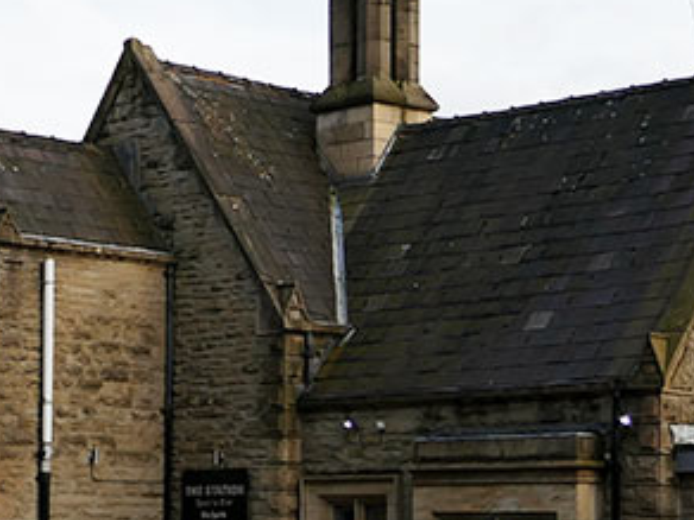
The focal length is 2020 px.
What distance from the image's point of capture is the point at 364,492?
23.7m

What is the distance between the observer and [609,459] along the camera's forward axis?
70.2ft

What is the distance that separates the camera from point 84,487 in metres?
24.7

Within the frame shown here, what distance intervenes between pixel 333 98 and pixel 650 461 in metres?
8.93

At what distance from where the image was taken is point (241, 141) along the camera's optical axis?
2718cm

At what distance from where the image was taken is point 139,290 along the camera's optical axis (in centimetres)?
2558

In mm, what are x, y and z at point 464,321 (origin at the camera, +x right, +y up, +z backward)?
(1371, -728, -23895)

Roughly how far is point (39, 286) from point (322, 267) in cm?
385

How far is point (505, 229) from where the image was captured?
25004 mm

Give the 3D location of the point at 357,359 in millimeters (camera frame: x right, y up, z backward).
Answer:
(128, -1208, -24506)

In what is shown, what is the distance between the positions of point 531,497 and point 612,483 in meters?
0.86

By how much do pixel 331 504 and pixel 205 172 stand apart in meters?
4.61

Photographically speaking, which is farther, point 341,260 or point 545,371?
point 341,260

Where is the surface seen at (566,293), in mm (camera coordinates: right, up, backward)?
(2475, -383, -23201)

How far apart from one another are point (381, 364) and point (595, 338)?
297cm

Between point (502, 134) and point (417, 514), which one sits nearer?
point (417, 514)

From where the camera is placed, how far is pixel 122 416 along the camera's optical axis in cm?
2517

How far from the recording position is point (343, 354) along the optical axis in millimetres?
24742

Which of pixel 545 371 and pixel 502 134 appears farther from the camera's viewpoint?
pixel 502 134

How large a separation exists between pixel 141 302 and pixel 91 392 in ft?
4.68

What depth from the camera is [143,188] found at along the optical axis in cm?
2664
